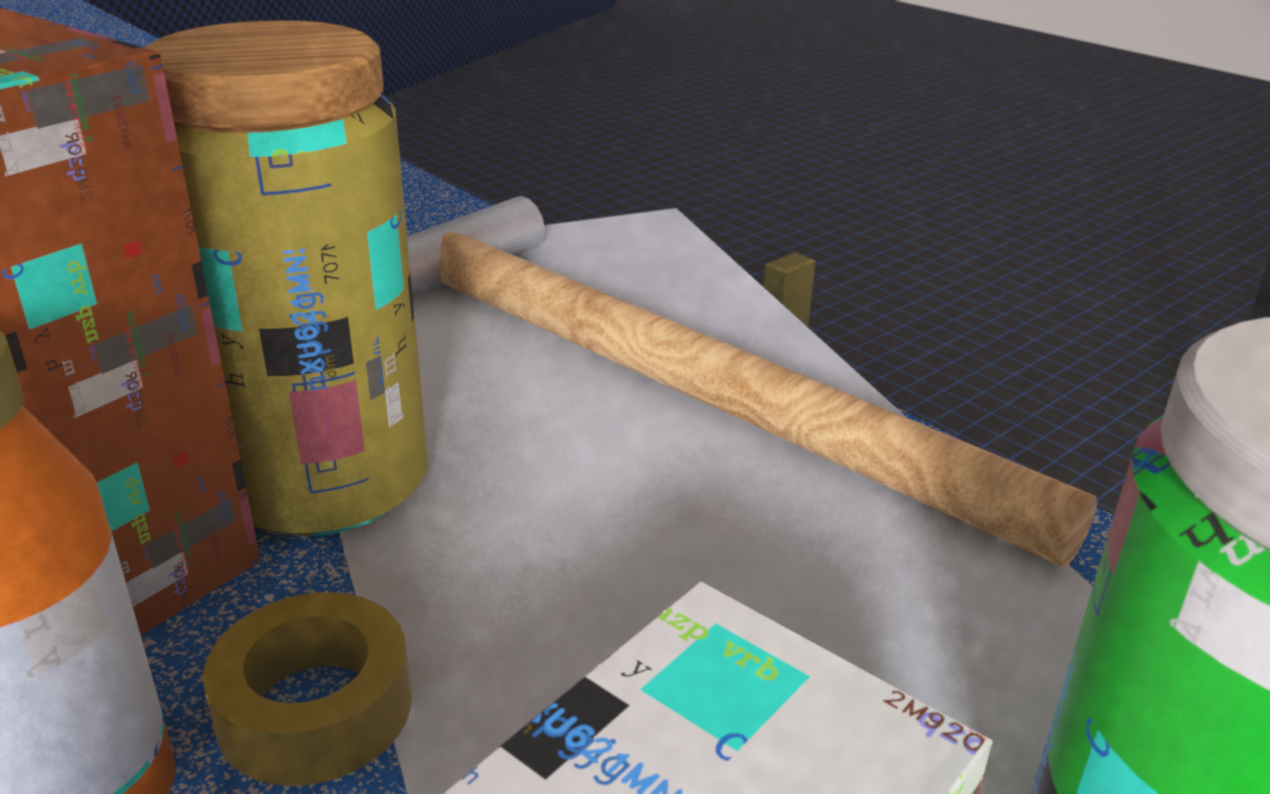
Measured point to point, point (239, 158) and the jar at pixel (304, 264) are 0.034 m apart.
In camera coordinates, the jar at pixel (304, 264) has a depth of 0.315 m.
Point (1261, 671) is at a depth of 0.170 m.
